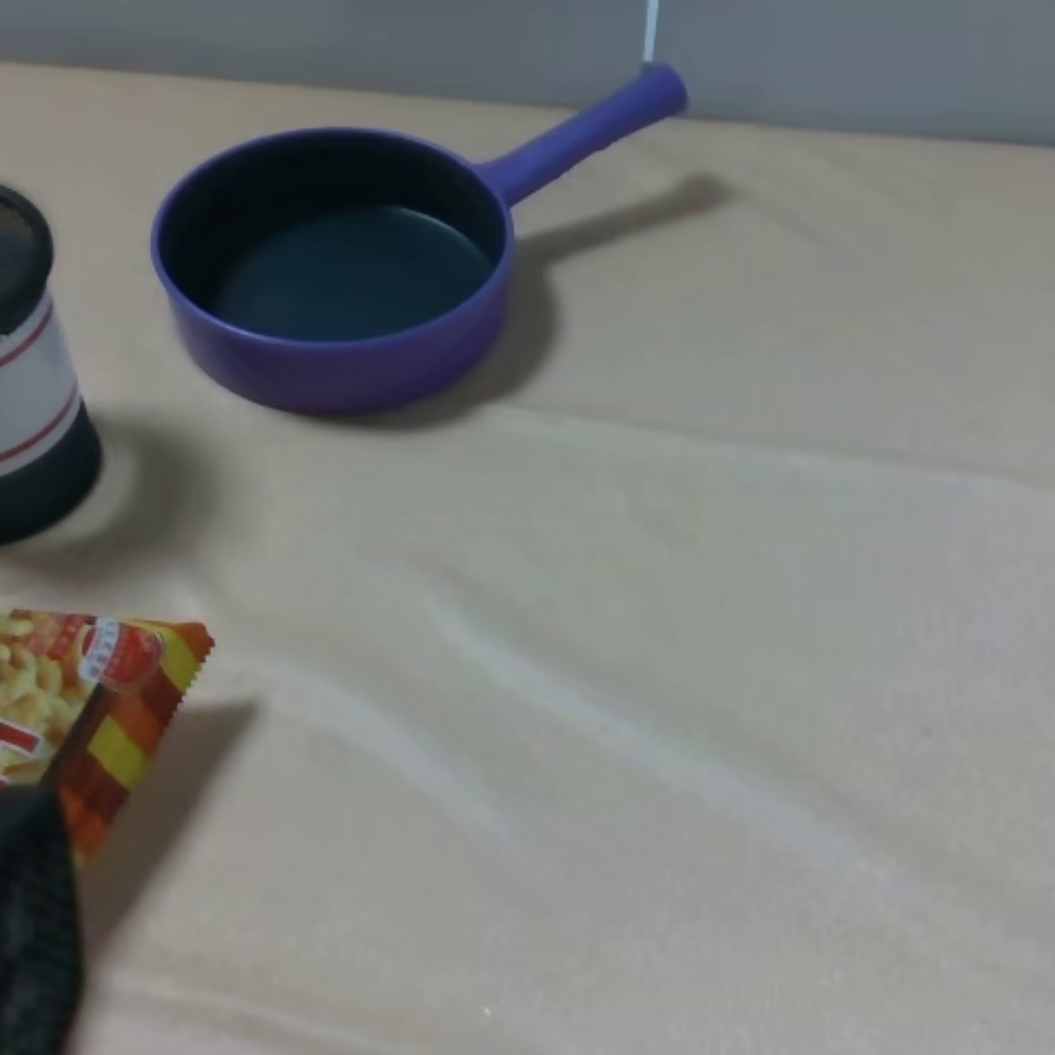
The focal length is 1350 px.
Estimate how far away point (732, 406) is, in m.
0.54
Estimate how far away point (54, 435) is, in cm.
47.0
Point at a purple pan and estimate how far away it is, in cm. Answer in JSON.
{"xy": [333, 262], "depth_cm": 58.4}
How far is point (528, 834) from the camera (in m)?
0.41
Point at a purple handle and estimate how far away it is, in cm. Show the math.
Location: (654, 96)
Opposite edges: (492, 185), (680, 80)
Apparent size = √((680 - 492)² + (185 - 80)²) = 215 px
Actual size ≈ 9.8 cm
Distance from the camera = focal length · actual size / apparent size = 1350 · 9.8 / 215 = 61.5 cm
